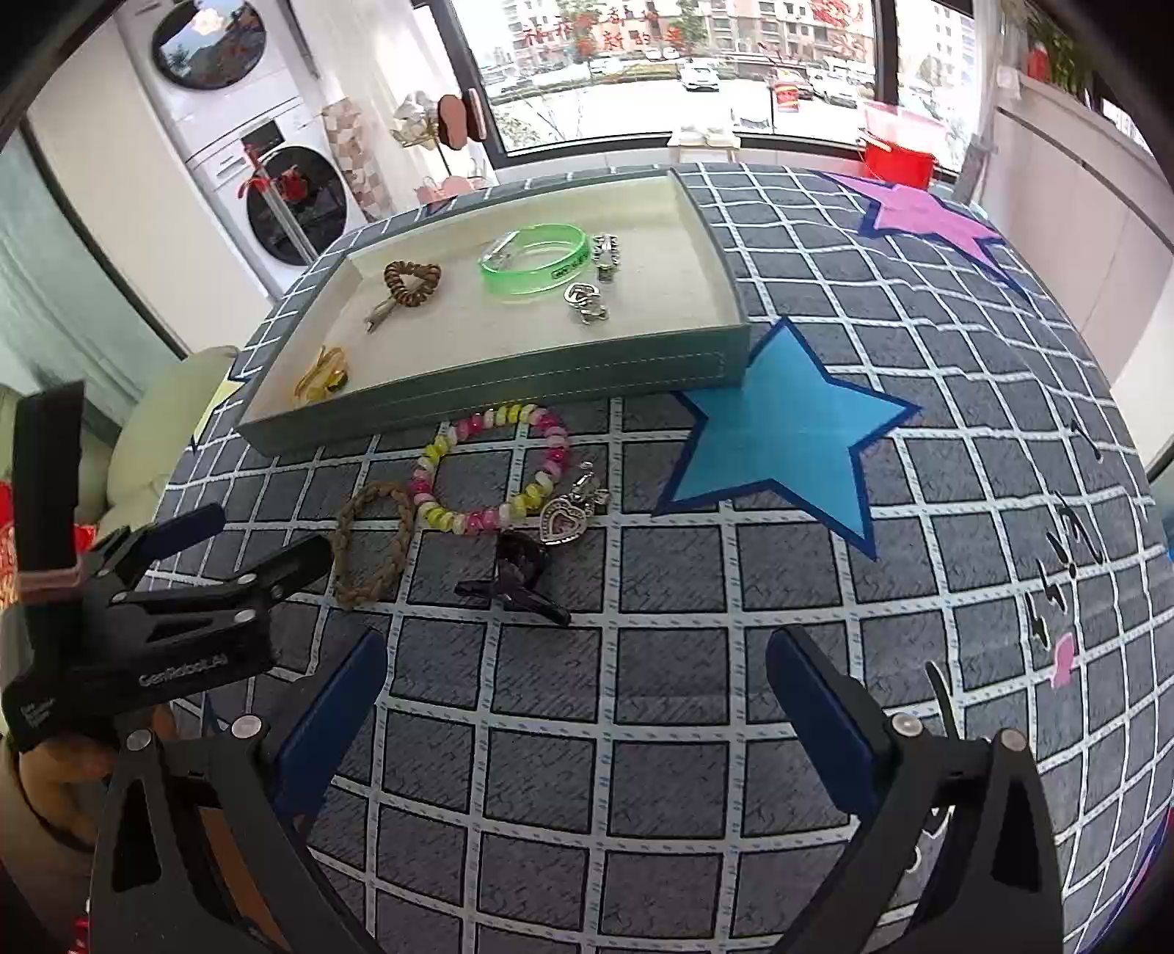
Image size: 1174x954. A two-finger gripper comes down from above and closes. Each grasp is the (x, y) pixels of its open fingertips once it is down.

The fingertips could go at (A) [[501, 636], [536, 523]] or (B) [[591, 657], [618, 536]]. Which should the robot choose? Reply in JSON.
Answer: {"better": "A", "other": "misses"}

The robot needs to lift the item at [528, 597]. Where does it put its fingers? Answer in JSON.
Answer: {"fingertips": [[500, 634], [539, 523]]}

